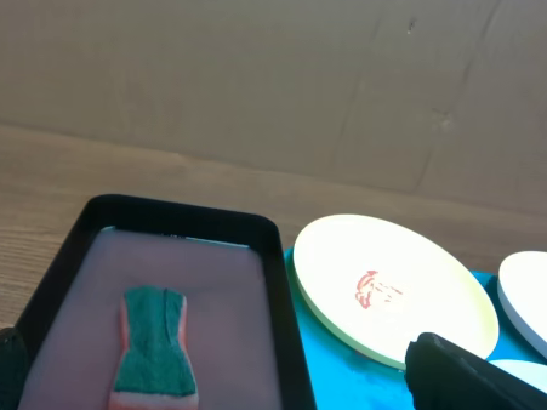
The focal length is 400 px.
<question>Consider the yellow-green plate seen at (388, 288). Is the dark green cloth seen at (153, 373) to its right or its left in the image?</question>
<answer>Left.</answer>
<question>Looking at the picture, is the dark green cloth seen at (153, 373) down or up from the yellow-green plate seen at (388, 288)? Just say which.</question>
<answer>Down.</answer>
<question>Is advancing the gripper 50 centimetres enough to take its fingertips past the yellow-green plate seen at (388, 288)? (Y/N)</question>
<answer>Y.</answer>
